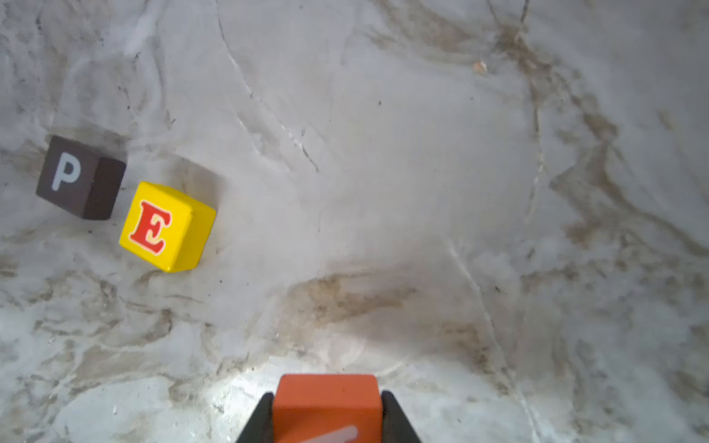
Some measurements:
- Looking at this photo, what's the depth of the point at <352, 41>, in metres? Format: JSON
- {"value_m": 0.137}
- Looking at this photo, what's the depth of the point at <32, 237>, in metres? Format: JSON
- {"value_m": 0.151}
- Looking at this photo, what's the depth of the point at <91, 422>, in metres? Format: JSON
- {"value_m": 0.144}
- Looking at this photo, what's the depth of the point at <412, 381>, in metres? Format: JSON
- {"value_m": 0.129}
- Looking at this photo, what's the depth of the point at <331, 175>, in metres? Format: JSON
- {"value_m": 0.136}
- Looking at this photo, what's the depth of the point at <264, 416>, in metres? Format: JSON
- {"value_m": 0.078}
